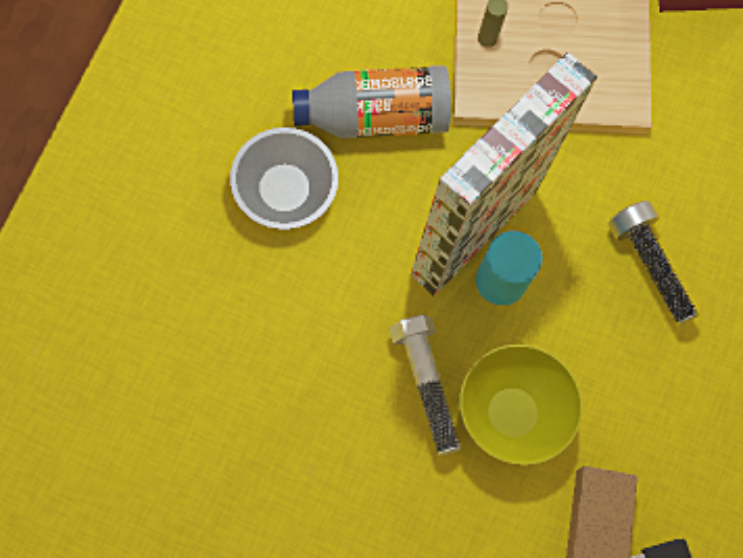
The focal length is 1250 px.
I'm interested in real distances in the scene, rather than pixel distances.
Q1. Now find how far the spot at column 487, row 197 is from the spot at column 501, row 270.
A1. 12.0 cm

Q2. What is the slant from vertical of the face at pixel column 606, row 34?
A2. 90°

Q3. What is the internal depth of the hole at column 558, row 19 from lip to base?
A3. 0.4 cm

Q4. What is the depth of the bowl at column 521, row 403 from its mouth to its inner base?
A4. 3.6 cm

